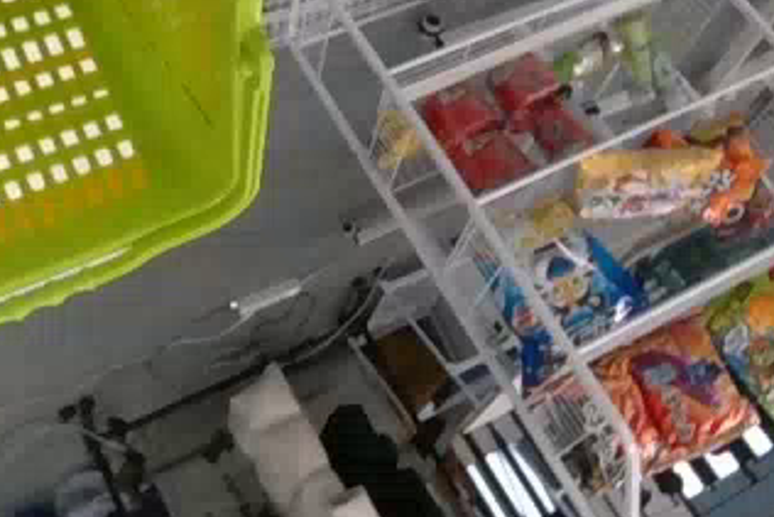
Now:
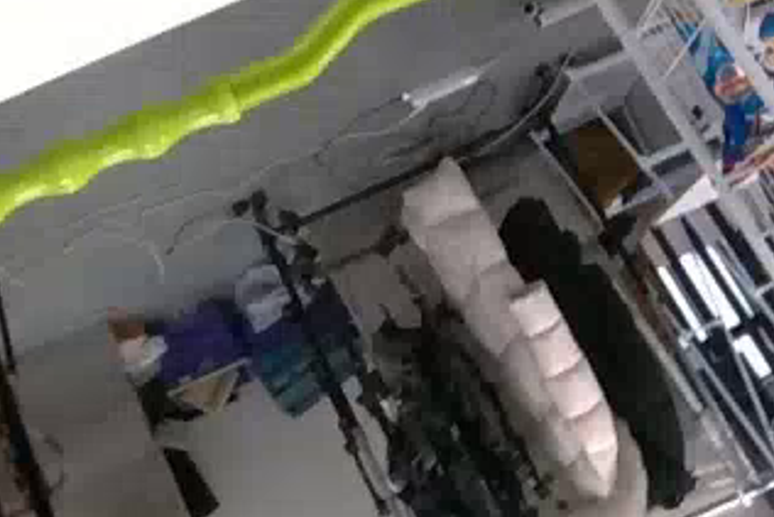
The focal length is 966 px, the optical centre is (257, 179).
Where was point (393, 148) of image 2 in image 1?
[220, 353]
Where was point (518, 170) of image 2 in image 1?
[336, 375]
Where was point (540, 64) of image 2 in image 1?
[356, 277]
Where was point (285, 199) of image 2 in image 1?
[114, 405]
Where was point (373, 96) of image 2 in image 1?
[205, 304]
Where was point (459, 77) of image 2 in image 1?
[283, 287]
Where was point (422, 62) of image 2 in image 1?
[251, 272]
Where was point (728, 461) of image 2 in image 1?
out of view
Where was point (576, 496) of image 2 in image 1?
out of view
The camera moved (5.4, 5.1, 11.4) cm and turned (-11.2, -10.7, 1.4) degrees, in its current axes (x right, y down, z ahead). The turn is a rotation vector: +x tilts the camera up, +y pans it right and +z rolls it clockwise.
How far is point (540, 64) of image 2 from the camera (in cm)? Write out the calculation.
Same point in image 1: (356, 277)
Lens distortion: small
Without the rotation = (356, 277) rotated by (11.2, 10.7, -1.4) degrees = (545, 82)
Disparity in y = 82 − 64 = 18 px
Pixels from centre = 82 − 179 = -97 px
Depth = (focal length × move down − pixels from centre × move ahead) / disparity = (966 × 5.1 − (-97) × 11.4) / 18 = (4926.6 − (-1105.8)) / 18 = 6032.4 / 18 = 335.1 cm
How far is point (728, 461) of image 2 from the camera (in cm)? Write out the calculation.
Same point in image 1: out of view, so can't triangulate
Depth by eye ≈ 327.2 cm
